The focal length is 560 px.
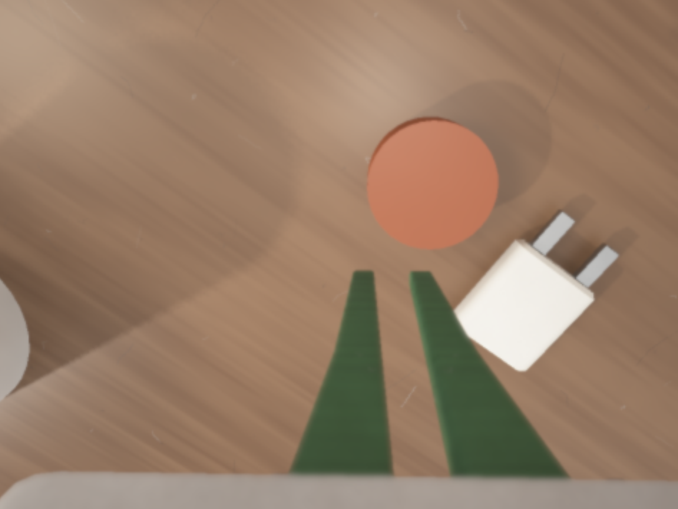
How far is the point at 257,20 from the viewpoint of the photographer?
201mm

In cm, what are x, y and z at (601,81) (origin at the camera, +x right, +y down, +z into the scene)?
(9.4, -6.2, 20.1)

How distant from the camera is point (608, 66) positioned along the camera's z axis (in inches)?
7.85

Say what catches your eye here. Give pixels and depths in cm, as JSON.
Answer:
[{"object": "cap", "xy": [432, 182], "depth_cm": 19.6}, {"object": "plug", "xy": [531, 297], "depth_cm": 21.3}]

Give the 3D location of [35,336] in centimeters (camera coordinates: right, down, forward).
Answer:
(-13.3, 3.6, 24.5)

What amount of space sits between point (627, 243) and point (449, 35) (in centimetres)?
10.5

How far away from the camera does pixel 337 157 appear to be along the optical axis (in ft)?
0.70

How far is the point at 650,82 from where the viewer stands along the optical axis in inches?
7.89

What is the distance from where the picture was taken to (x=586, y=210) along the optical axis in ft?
0.71

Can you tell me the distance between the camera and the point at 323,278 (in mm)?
230

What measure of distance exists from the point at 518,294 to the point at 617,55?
9.2 centimetres

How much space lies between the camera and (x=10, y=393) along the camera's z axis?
0.26m

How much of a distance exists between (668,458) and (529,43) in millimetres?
188

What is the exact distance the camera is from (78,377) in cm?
25.1

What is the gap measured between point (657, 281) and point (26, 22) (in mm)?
259
